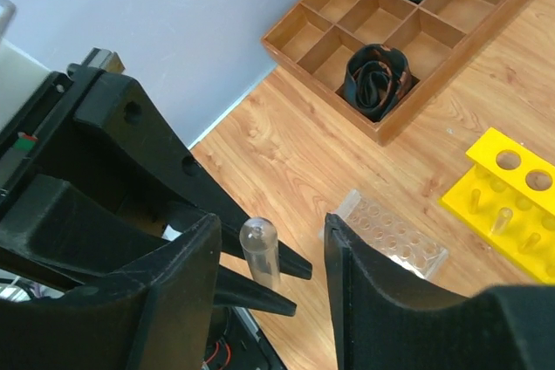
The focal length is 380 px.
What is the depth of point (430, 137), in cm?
49.3
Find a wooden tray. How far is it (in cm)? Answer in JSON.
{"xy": [351, 14], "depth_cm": 56.5}
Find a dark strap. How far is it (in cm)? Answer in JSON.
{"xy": [379, 78], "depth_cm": 49.9}
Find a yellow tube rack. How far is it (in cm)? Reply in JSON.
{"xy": [541, 244], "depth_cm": 39.4}
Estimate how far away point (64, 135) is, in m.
0.11
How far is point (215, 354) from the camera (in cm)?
48.2
